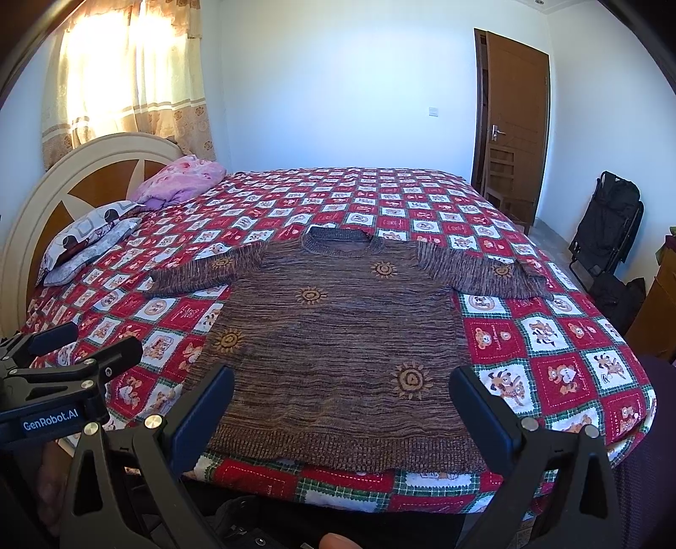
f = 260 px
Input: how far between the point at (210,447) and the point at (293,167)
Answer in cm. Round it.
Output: 255 centimeters
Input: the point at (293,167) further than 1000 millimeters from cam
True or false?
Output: true
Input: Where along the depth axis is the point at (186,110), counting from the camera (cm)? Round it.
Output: 139 centimeters
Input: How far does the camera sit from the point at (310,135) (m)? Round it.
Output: 2.15 meters
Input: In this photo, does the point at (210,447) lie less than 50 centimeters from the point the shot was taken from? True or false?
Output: true
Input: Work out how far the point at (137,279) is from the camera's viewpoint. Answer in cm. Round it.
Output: 51 centimeters
